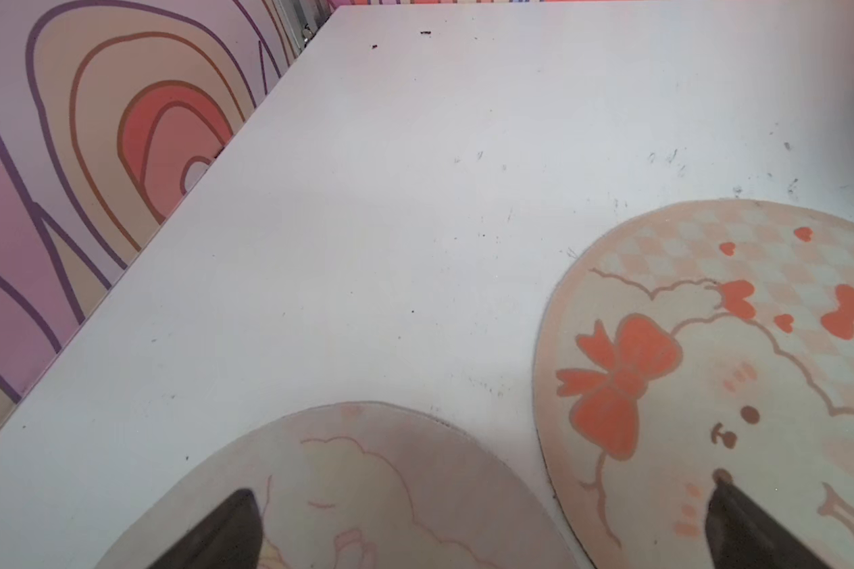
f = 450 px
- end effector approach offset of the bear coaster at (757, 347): 8 cm
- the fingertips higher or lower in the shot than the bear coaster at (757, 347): lower
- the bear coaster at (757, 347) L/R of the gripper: right
